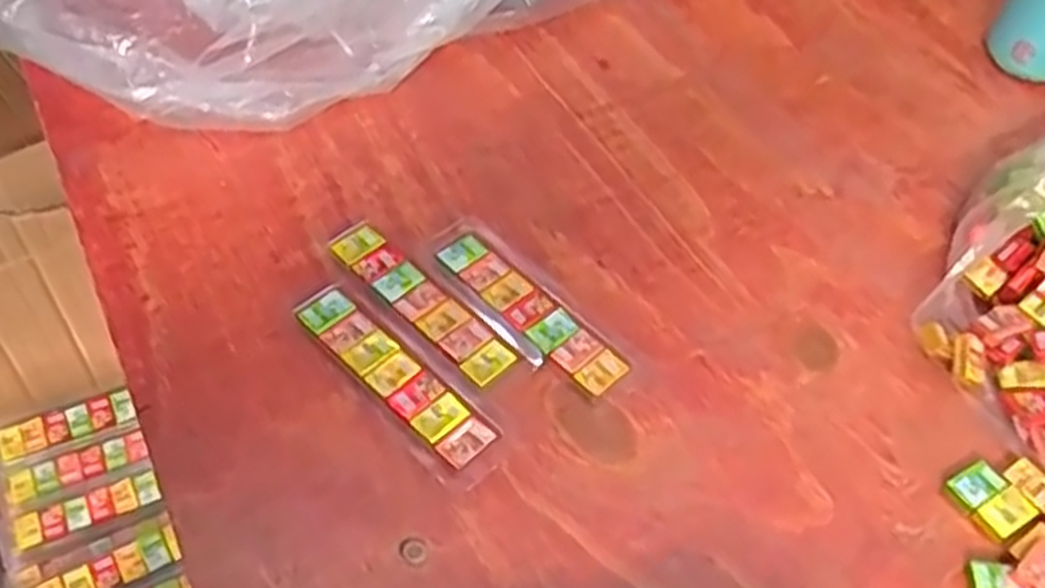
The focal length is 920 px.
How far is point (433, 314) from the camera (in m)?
0.47
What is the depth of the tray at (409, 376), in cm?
45.0
